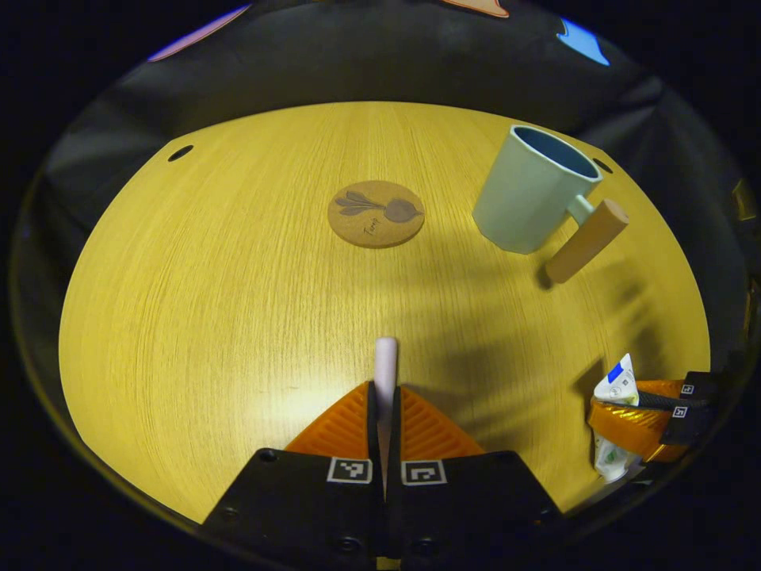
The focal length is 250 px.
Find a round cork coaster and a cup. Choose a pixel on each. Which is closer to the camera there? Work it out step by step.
Round cork coaster: at (376, 211), depth ≈ 20.1 cm
Cup: at (541, 179), depth ≈ 12.6 cm
Depths: 12.6 < 20.1
Closer to the camera: cup
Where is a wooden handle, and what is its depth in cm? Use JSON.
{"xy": [594, 236], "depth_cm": 11.0}
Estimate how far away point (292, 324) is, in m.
0.158
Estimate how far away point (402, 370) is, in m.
0.150
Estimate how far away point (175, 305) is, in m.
0.153
